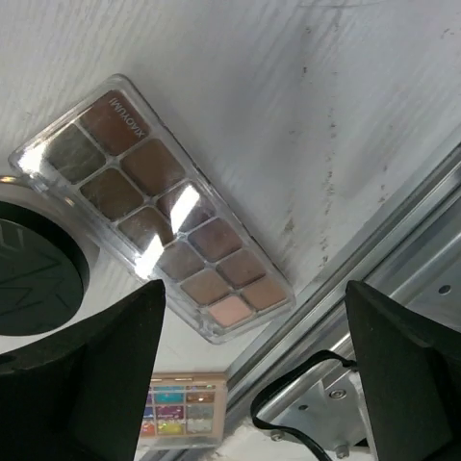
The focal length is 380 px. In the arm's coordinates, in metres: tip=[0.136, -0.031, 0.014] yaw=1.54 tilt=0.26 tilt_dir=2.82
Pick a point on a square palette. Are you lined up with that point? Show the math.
Square palette: pixel (110, 161)
Spot straight below the gripper: (248, 248)
Error right in the picture: about -0.051 m
Error up in the picture: about 0.045 m
Picture right, in the arm's axes = (cos(yaw), sin(yaw)) = (cos(1.54), sin(1.54)) = (0.031, 1.000)
Picture up, in the arm's axes = (-sin(yaw), cos(yaw)) = (-1.000, 0.031)
Move = error right * picture right + error up * picture up = -0.051 * (0.031, 1.000) + 0.045 * (-1.000, 0.031) = (-0.047, -0.050) m
Target = tip + move = (0.136, -0.031) + (-0.047, -0.050) = (0.089, -0.081) m
Distance to move = sqrt((-0.047)^2 + (-0.050)^2) = 0.069 m
Lined up (within 0.02 m)? 0.069 >= 0.02, so no
